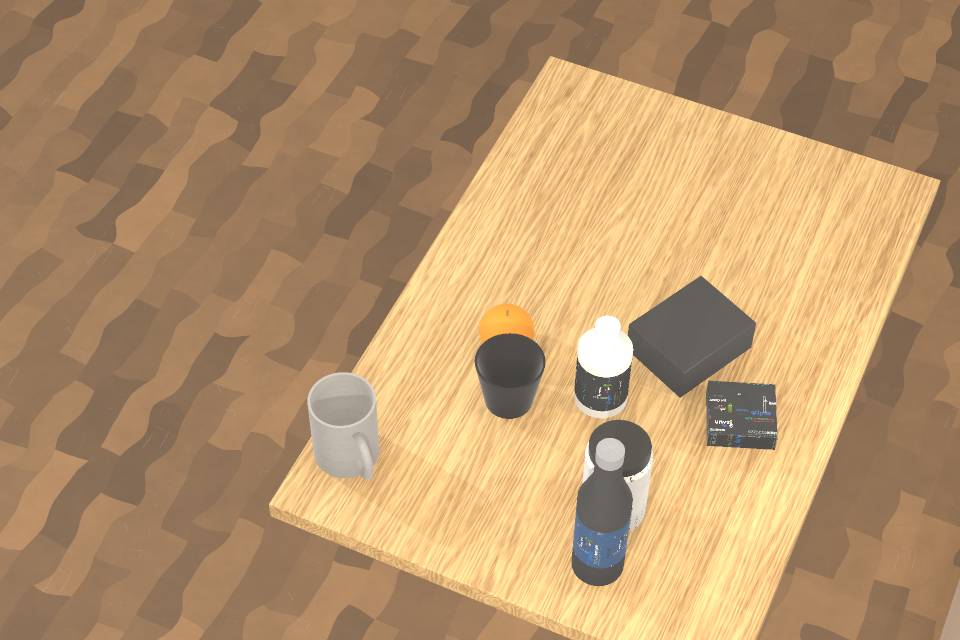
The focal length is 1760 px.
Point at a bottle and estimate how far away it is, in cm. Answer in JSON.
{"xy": [602, 518], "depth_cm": 188.1}
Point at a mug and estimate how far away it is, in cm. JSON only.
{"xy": [343, 409], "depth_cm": 209.9}
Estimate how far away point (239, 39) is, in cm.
344.2
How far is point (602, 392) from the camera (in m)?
2.092
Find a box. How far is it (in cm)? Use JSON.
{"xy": [691, 336], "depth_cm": 214.8}
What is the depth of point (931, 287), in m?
3.065
